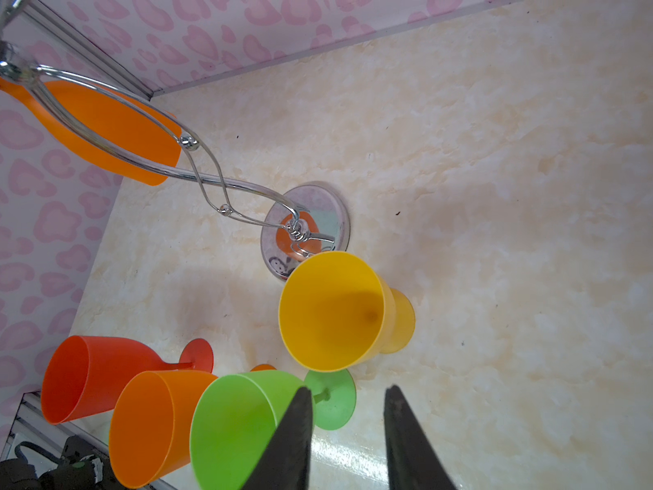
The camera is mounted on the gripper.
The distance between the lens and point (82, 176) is 71 cm.
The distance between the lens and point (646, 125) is 27 cm.
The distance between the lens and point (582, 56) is 31 cm.
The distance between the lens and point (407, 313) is 32 cm.
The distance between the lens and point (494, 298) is 29 cm.
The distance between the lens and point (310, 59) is 53 cm.
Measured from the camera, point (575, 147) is 29 cm away.
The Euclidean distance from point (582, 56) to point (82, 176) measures 99 cm.
